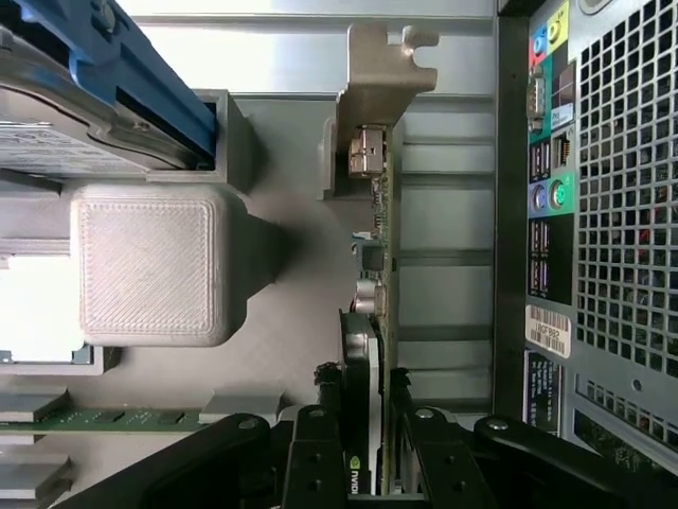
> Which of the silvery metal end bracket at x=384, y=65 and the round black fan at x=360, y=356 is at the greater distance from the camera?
round black fan
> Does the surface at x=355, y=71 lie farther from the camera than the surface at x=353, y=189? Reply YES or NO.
NO
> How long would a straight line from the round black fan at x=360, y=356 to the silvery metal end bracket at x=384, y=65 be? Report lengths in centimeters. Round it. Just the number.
9
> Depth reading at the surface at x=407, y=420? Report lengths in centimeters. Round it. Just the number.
11
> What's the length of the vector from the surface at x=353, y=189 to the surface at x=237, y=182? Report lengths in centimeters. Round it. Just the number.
5
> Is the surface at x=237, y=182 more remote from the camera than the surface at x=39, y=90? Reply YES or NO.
YES
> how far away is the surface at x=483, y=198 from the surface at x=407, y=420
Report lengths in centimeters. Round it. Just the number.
14
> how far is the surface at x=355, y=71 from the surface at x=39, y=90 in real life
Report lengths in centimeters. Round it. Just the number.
7
